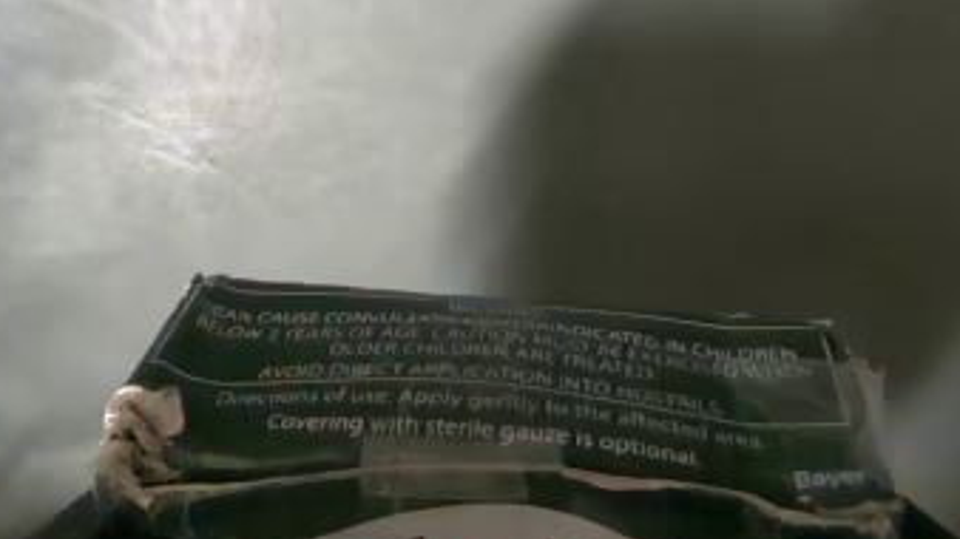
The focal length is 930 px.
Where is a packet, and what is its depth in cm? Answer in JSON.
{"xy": [453, 495], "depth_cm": 6.9}
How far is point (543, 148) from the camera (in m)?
0.140
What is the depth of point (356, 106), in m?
0.139
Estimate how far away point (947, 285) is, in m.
0.146
